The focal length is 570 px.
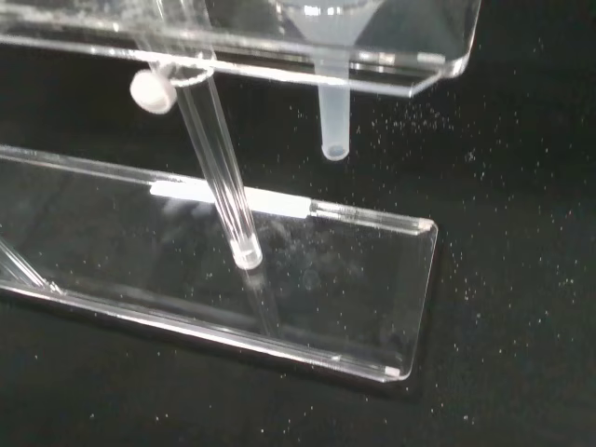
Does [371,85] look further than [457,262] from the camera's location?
No

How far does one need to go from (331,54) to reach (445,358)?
0.19 m

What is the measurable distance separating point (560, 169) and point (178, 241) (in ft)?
0.77

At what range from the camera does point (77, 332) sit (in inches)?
12.23

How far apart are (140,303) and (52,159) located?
0.14 metres

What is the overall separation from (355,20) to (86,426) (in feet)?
0.77

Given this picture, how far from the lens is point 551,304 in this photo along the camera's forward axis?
297 millimetres

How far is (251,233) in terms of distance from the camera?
30.2 centimetres

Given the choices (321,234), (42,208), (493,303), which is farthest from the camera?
(42,208)

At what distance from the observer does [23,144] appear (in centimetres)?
40.1

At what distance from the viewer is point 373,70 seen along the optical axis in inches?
5.65

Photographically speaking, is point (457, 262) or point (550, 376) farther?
point (457, 262)

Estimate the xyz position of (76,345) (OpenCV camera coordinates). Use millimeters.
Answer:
(-119, 65, 306)

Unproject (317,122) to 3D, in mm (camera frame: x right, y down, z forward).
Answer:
(11, -70, 390)

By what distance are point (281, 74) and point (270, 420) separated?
18.2 cm

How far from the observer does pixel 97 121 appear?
1.341 ft

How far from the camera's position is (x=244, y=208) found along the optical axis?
28.2 centimetres

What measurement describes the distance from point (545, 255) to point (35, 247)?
0.967ft

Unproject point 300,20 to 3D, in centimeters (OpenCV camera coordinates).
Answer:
(0.0, -5.4, 15.0)

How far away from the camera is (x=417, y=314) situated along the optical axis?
0.30 meters

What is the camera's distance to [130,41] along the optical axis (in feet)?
0.52

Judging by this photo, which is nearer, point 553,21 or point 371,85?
point 371,85

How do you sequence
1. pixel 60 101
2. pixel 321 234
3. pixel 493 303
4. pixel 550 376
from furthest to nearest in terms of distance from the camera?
pixel 60 101 > pixel 321 234 > pixel 493 303 > pixel 550 376
